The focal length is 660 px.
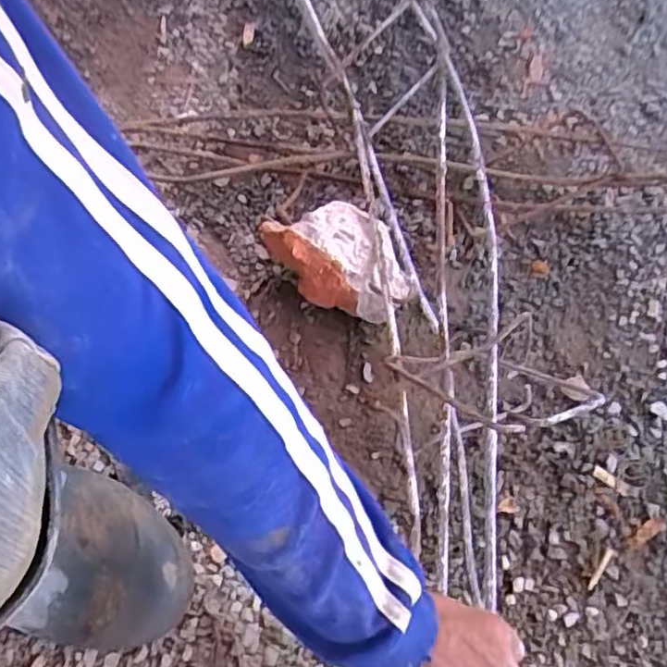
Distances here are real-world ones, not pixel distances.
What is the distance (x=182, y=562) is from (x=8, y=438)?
1.004 feet

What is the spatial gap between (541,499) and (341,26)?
523mm

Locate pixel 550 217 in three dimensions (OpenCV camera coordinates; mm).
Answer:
(207, -110, 633)

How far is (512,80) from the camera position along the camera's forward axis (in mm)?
723

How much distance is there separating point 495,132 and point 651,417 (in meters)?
0.310

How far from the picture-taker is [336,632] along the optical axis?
354 millimetres

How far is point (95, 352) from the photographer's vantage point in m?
0.229

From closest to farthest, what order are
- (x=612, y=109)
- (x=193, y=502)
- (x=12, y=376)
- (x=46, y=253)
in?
(x=12, y=376)
(x=46, y=253)
(x=193, y=502)
(x=612, y=109)

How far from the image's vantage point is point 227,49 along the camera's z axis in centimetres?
69.5

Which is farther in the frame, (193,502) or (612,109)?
(612,109)

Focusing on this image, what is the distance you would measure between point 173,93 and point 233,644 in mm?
528

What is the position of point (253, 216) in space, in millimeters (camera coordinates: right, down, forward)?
(-76, -110, 622)

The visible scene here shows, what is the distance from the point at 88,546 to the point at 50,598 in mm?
40

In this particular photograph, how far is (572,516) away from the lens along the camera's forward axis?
521 mm

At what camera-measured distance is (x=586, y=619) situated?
489mm

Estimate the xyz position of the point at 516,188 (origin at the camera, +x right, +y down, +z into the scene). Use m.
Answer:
(0.180, -0.143, 0.654)

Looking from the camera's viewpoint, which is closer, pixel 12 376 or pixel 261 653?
pixel 12 376

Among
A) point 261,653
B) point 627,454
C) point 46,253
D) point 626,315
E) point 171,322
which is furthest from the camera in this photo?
point 626,315

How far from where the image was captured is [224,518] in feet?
1.008

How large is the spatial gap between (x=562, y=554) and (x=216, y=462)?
34.3cm

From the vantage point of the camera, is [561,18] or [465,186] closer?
[465,186]

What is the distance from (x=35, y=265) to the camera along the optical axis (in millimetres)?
205

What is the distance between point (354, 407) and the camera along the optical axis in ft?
1.820
